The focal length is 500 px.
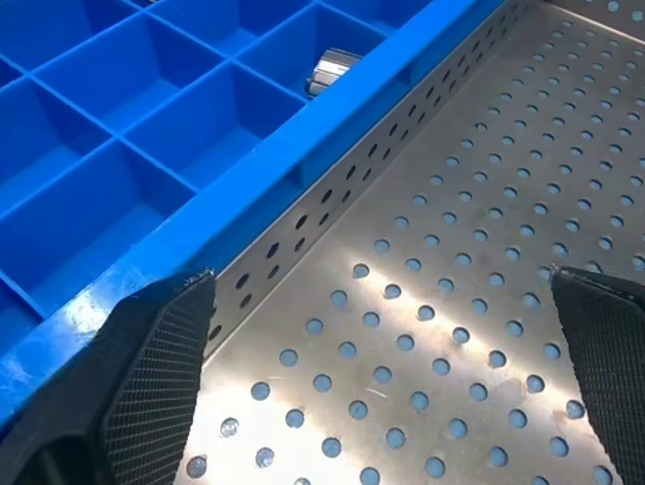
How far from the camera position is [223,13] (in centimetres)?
26.7

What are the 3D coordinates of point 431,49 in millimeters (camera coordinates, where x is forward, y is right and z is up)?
(218, 49, 86)

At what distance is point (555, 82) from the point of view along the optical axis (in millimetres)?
302

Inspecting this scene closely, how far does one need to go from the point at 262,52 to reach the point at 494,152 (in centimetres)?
13.1

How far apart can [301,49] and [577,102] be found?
169mm

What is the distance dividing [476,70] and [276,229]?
0.189m

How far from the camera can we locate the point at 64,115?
0.205 metres

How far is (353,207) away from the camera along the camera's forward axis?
0.773ft

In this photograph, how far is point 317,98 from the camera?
0.609 ft

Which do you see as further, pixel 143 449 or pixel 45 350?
pixel 45 350

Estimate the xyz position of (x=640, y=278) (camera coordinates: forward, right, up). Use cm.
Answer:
(22.7, 14.8, -1.7)

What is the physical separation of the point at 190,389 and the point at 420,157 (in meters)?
0.198

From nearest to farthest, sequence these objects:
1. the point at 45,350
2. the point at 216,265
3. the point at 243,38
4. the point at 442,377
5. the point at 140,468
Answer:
the point at 140,468 → the point at 45,350 → the point at 216,265 → the point at 442,377 → the point at 243,38

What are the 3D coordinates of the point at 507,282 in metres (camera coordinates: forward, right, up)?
(0.221, 0.083, -0.018)

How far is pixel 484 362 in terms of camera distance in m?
0.200

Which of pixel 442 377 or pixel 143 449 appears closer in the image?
pixel 143 449

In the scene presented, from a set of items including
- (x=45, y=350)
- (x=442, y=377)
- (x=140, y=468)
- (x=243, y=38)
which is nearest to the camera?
(x=140, y=468)

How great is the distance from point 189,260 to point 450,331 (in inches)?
4.50

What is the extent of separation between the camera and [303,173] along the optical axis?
177mm

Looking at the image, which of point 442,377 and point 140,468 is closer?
point 140,468

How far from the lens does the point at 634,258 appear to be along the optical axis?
0.235 metres

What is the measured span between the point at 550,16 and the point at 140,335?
1.189ft

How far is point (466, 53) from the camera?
25.8cm
